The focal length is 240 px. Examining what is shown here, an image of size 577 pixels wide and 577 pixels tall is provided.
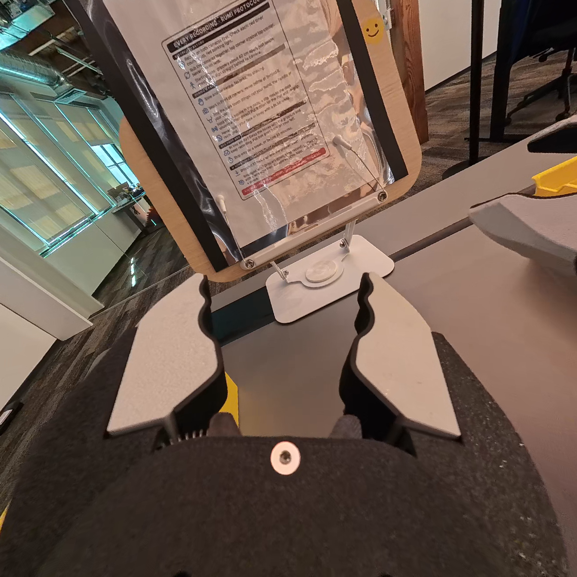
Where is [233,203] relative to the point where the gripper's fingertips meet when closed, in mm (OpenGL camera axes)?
(-69, 101, -169)

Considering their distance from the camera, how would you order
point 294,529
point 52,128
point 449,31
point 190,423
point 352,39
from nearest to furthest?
point 294,529, point 190,423, point 352,39, point 449,31, point 52,128

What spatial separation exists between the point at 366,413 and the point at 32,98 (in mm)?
7276

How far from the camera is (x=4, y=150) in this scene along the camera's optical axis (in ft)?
11.102

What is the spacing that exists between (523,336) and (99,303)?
3822mm

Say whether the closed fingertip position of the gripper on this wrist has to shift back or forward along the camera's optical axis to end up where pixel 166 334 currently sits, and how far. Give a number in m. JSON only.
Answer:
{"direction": "back", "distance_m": 0.060}

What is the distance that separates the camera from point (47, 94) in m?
4.787

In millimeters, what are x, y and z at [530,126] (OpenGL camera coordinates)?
(1941, 1297, -1943)

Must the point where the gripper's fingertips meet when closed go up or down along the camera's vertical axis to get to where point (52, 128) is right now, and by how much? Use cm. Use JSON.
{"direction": "up", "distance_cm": 301.0}

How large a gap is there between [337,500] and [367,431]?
0.031 meters

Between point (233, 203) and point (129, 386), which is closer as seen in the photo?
point (129, 386)

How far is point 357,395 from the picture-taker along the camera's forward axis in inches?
2.76

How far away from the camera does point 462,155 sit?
6.787ft

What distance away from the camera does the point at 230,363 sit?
39.8 centimetres

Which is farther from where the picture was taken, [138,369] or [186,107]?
[186,107]

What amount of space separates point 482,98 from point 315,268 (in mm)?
3965

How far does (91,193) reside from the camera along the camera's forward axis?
4743mm

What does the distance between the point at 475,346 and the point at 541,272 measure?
138 mm

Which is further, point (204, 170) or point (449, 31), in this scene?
point (449, 31)

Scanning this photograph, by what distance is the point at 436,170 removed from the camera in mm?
2078

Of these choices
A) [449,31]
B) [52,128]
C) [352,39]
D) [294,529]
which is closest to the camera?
[294,529]

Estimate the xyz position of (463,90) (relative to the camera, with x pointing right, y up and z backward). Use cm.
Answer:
(251.4, 284.2, -347.7)

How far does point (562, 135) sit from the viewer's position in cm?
11.2

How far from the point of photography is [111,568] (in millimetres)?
37

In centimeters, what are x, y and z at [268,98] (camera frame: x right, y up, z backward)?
(-2.3, 22.4, -28.5)

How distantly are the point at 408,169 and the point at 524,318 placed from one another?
22.3 centimetres

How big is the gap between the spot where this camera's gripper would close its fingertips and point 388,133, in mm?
279
